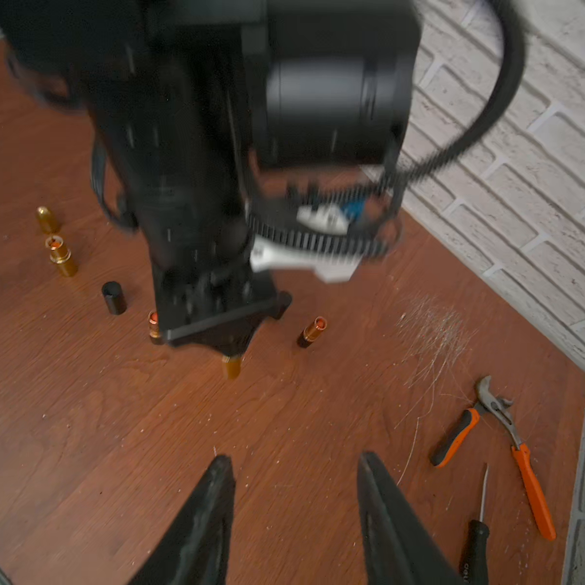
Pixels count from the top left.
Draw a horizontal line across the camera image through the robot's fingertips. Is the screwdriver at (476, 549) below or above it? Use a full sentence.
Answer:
In the camera image, the screwdriver at (476, 549) is below the robot's fingertips.
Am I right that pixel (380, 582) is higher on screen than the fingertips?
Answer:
No.
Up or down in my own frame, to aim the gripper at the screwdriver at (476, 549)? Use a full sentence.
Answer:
To aim directly at the screwdriver at (476, 549), the end effector must shift, in its own frame, down.
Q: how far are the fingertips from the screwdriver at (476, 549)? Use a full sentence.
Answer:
Distance from the claw tips to the screwdriver at (476, 549) is estimated at 44.8cm.
